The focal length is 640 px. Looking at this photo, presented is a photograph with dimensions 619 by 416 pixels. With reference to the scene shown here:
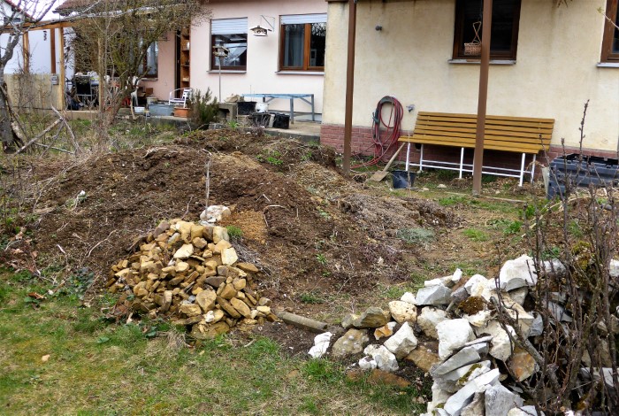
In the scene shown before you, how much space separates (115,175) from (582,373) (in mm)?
5694

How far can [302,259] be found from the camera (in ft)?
18.7

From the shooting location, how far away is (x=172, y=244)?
17.6 ft

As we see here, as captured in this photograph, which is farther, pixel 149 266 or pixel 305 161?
pixel 305 161

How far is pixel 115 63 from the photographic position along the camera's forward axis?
1619 centimetres

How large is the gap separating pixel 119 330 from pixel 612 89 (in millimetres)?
8407

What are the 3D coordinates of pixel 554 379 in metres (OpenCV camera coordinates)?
(1.17, 0.82, 3.04)

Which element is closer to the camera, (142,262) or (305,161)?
(142,262)

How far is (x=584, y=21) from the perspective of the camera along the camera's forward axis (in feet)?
32.7

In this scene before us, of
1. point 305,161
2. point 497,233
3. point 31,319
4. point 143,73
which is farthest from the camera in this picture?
point 143,73

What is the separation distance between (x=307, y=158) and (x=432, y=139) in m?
2.81

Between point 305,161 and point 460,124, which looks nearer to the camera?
point 305,161

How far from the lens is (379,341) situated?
4.21 meters

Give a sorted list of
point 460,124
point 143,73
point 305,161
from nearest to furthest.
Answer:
point 305,161 → point 460,124 → point 143,73

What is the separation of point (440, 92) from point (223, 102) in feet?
24.4

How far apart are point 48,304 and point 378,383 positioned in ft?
9.68

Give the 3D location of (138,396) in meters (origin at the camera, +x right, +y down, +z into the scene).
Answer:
(-1.06, 1.17, 3.96)

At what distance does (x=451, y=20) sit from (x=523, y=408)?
9257 millimetres

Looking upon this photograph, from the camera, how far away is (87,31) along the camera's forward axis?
16.0m

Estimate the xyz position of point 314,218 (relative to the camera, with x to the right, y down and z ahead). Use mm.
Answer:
(49, 102, 6395)

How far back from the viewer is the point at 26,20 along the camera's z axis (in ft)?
33.0

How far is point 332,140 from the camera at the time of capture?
500 inches

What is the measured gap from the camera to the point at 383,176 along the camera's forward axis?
10.8 meters
